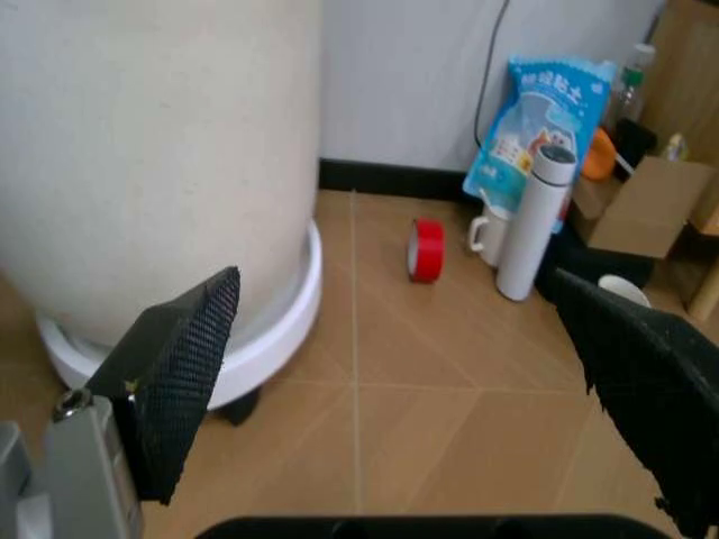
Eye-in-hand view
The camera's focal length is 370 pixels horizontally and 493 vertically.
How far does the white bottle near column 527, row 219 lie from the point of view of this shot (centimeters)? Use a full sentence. From the viewpoint of this photo, the white bottle near column 527, row 219 is 64.4 cm away.
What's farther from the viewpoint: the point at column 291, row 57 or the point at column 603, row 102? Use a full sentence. Ranking the point at column 291, row 57 and the point at column 603, row 102 by depth, the farther comes out as the point at column 603, row 102.
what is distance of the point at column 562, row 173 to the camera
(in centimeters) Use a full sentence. In this image, the depth of the point at column 562, row 173 is roughly 59.1 cm.
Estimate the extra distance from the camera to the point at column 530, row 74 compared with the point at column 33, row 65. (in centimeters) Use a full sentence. Relative to the camera, the point at column 530, row 74 is deeper than the point at column 33, row 65 by 48.6 cm.
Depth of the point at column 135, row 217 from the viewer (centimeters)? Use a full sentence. The estimated depth of the point at column 135, row 217 from the camera is 31.1 cm.
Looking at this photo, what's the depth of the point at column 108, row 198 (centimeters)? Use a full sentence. The point at column 108, row 198 appears at a camera distance of 29.7 cm.
